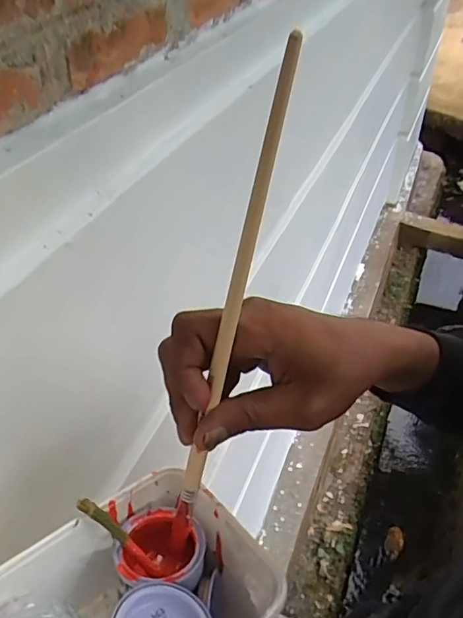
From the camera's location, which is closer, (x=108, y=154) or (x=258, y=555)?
(x=258, y=555)

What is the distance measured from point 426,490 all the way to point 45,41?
1.894 metres

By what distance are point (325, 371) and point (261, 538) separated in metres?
1.284

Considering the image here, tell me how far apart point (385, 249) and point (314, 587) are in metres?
1.483

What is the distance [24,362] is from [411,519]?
5.673 ft

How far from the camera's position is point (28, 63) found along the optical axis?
13.16 inches

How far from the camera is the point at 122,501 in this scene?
0.323 m

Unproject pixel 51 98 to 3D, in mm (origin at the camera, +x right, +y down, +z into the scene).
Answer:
(-133, -154, 363)

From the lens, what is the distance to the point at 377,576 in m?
1.642

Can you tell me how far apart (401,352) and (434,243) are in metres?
2.328

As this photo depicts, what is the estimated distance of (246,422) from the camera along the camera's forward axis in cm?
27.3

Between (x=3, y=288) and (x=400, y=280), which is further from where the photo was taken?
(x=400, y=280)

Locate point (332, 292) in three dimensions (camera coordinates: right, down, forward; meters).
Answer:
(0.425, -0.068, 2.085)

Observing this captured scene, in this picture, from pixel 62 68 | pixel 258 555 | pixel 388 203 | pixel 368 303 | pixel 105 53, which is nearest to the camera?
pixel 258 555

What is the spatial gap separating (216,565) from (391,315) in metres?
2.009

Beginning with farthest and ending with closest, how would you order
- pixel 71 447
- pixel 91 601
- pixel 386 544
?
pixel 386 544
pixel 71 447
pixel 91 601

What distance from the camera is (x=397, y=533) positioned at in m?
1.751

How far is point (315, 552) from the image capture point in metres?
1.504

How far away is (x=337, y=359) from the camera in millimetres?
279

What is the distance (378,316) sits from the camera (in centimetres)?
214.9

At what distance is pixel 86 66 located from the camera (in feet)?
1.271

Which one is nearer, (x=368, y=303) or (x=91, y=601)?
(x=91, y=601)

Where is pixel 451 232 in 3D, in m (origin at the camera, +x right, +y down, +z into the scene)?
(1.079, -0.374, 2.421)
